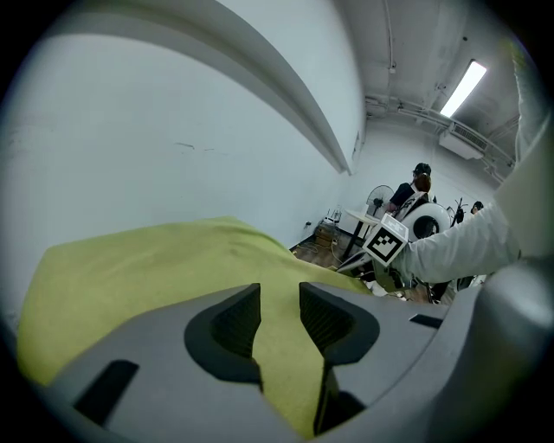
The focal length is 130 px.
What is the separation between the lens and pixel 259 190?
816 mm

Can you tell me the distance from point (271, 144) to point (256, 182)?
10.02 inches

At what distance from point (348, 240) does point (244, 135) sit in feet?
9.361

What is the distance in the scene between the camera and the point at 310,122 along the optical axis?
927 mm

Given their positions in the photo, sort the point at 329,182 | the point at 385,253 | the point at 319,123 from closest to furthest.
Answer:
1. the point at 385,253
2. the point at 319,123
3. the point at 329,182

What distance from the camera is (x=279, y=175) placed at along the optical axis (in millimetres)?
915

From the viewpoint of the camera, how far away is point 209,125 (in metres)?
0.422

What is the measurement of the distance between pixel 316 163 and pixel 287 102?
30.14 inches

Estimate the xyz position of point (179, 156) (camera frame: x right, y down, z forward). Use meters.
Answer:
(-0.365, -0.242, 0.391)

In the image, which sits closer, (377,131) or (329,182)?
(329,182)

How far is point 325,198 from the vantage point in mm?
2126

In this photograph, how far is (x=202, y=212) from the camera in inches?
22.10

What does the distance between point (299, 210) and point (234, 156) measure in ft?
3.328

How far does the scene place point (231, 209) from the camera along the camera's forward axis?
0.698 metres

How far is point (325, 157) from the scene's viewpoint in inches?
57.68

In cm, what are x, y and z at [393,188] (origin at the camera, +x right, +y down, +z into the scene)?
(256.9, -72.8, 228.8)

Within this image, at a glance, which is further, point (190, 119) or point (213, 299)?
point (190, 119)
